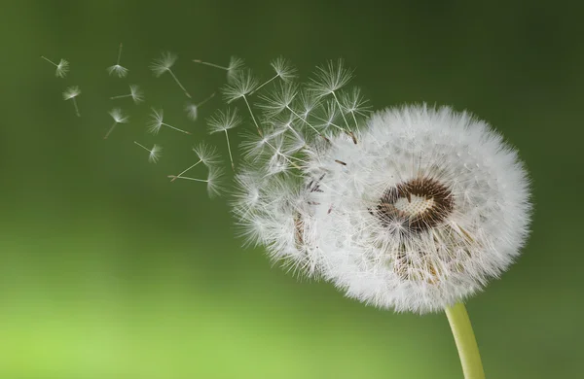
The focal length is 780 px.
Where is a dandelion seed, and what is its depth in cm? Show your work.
Position in the image: (332, 85)
Endpoints: (327, 62), (355, 143)
Apparent size = √((355 − 327)² + (143 − 62)²) = 86 px
Actual size ≈ 1.5 cm
Distance = focal length × actual size / apparent size = 780 × 1.5 / 86 = 13.6 cm
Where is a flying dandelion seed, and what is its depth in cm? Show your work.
Position in the image: (224, 126)
Endpoints: (222, 111), (234, 170)
Apparent size = √((234 − 222)² + (170 − 111)²) = 60 px
Actual size ≈ 1.1 cm
Distance = focal length × actual size / apparent size = 780 × 1.1 / 60 = 14.3 cm
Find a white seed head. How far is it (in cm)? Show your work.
Position in the image: (394, 208)
Endpoints: (234, 211), (529, 205)
Apparent size = √((529 − 234)² + (211 − 205)²) = 295 px
Actual size ≈ 4.3 cm
Distance = focal length × actual size / apparent size = 780 × 4.3 / 295 = 11.4 cm
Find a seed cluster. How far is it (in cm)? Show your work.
Position in the image: (418, 207)
Endpoints: (375, 212), (453, 198)
Apparent size = √((453 − 375)² + (212 − 198)²) = 79 px
Actual size ≈ 1.1 cm
Distance = focal length × actual size / apparent size = 780 × 1.1 / 79 = 10.9 cm
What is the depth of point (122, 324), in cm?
14.6
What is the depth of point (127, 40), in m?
0.149
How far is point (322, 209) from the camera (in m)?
0.117
